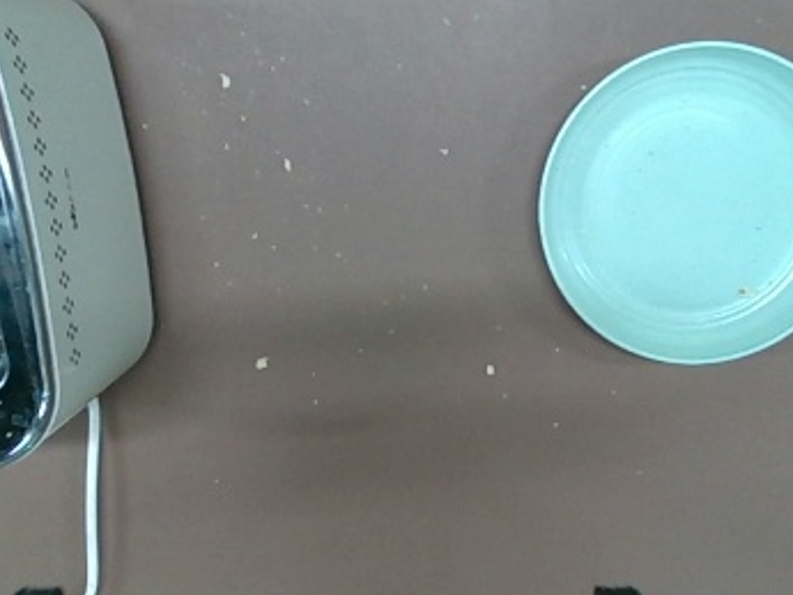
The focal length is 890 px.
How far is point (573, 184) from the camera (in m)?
0.556
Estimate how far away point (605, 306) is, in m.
0.567
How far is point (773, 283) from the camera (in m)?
0.565
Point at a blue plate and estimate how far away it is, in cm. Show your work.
Pixel: (706, 180)
Endpoints: (703, 42), (703, 361)
Size in the image = 361 - 42 = 319 px
Real size ≈ 19.8 cm
Distance = focal length * real size / size in the image = 890 * 19.8 / 319 = 55.2 cm
